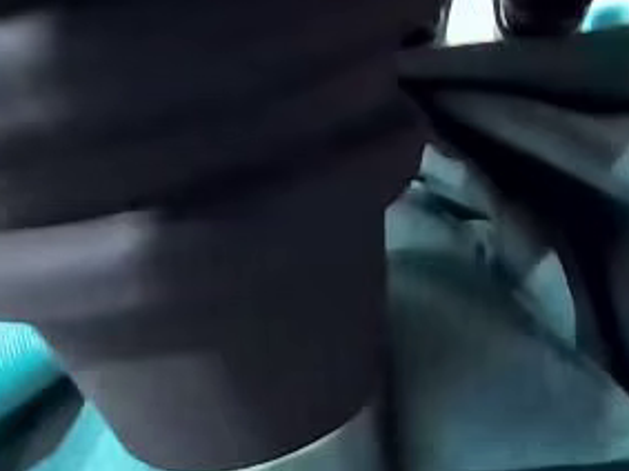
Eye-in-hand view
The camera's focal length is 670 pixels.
<question>For pixel <214, 178> and pixel <578, 125>, whose distance to the camera is larger?</question>
<answer>Pixel <578, 125>.</answer>
<question>the depth at pixel <485, 447>?</question>
<answer>7.3 centimeters.</answer>
<question>depth of pixel <334, 467></question>
<answer>6.3 centimeters.</answer>
<question>If I drew a straight line from pixel <214, 178> to pixel <132, 176>, how long would it be?</question>
<answer>0.6 centimeters.</answer>
<question>Determine whether pixel <132, 176> is positioned at a distance of less than 4 centimeters from the camera.</question>
<answer>No.</answer>
<question>What is the true 3D distance from pixel <334, 467> to pixel <578, 125>?</question>
<answer>5.6 centimeters.</answer>
<question>Distance, pixel <252, 427> to pixel <485, 447>?</question>
<answer>2.8 centimeters.</answer>
<question>Camera distance of pixel <252, 427>?</question>
<answer>6.3 centimeters.</answer>
